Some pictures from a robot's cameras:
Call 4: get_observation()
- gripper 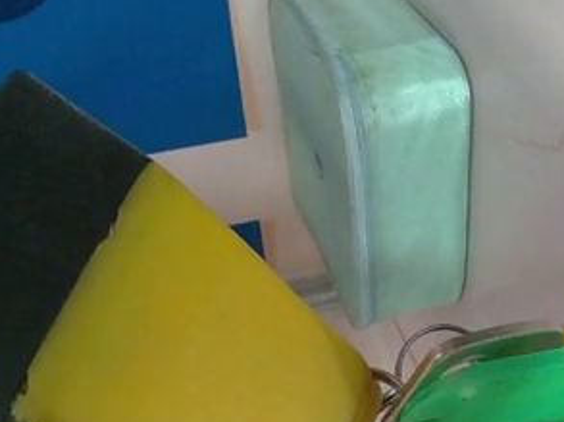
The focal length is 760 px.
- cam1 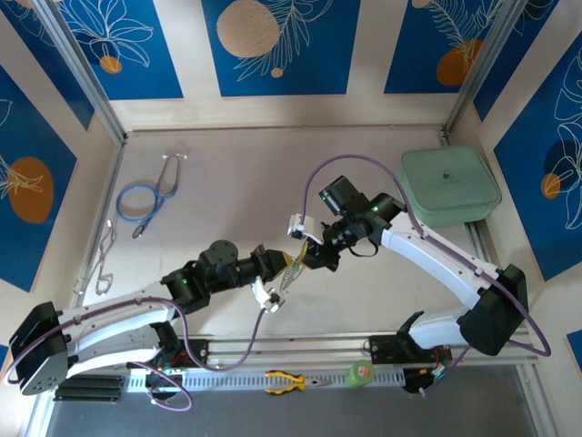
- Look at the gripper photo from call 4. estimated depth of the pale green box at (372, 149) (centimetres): 51
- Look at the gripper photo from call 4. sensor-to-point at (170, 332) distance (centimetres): 9
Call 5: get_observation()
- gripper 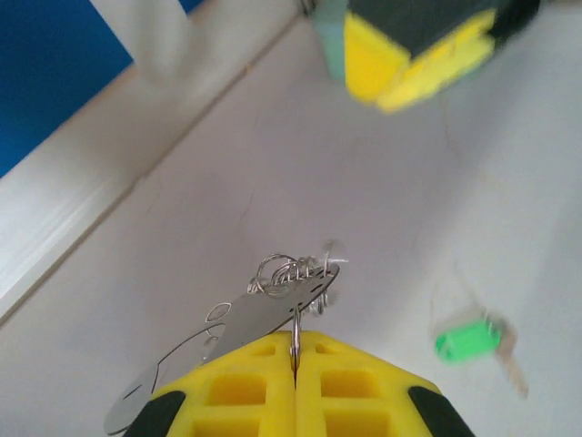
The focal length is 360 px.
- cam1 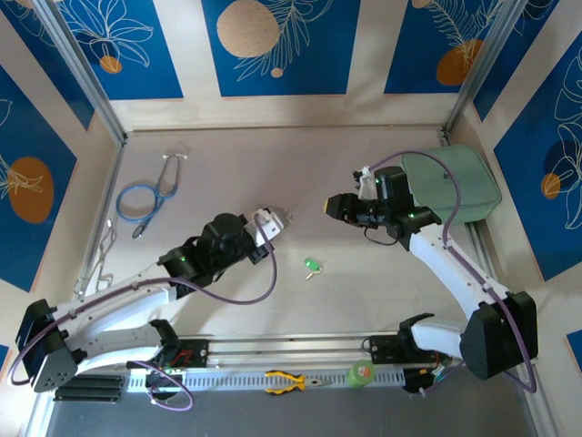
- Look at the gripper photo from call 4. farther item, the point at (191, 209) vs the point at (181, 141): point at (181, 141)
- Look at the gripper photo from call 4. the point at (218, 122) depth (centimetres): 78
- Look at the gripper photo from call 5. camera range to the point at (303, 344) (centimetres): 8
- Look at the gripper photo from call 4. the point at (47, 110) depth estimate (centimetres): 11
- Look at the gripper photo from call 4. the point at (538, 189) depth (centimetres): 44
